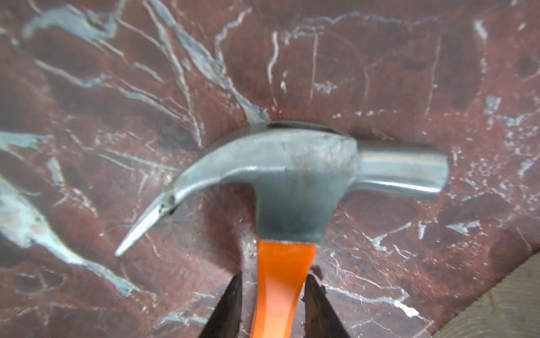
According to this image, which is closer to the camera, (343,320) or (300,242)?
(300,242)

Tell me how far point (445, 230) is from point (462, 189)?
2.1 centimetres

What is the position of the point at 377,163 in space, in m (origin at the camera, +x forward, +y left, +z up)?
(0.064, -0.035, 0.002)

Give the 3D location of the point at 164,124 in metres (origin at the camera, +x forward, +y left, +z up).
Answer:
(0.075, 0.039, 0.016)

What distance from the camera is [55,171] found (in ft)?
0.259

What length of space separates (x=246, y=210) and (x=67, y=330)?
0.121 m

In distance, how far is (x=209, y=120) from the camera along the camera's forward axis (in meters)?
0.075

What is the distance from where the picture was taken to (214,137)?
7.7 centimetres

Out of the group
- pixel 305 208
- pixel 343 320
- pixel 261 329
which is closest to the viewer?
pixel 305 208

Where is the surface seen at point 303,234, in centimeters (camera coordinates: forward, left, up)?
(7.0, -1.2, -2.2)

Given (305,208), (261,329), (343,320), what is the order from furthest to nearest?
(343,320)
(261,329)
(305,208)

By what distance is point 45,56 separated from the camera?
0.217ft

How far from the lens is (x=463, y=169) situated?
0.285 ft

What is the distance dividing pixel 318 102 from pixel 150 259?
101 millimetres

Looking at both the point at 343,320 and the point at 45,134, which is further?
the point at 343,320

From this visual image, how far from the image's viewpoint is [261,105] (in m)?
0.074

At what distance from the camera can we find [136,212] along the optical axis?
3.39 inches

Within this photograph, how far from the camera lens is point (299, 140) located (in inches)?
2.28

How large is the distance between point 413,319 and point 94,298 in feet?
0.593

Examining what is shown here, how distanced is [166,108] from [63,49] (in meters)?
0.034

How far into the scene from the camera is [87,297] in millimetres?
101

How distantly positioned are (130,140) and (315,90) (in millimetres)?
72
